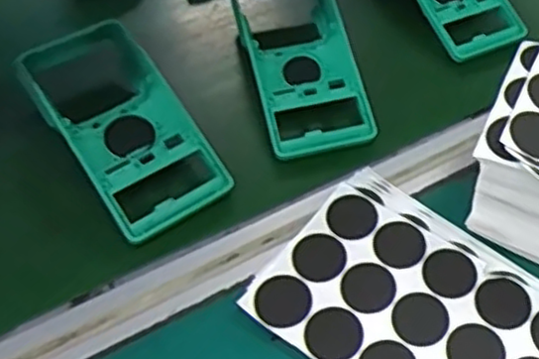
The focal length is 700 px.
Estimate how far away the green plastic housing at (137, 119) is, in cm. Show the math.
Edges: (62, 37), (186, 218)
True size ≈ 15.6 cm
Size in pixels = √((186 - 62)² + (218 - 37)²) = 219 px
Distance from the camera = focal length × true size / size in pixels = 700 × 15.6 / 219 = 49.9 cm
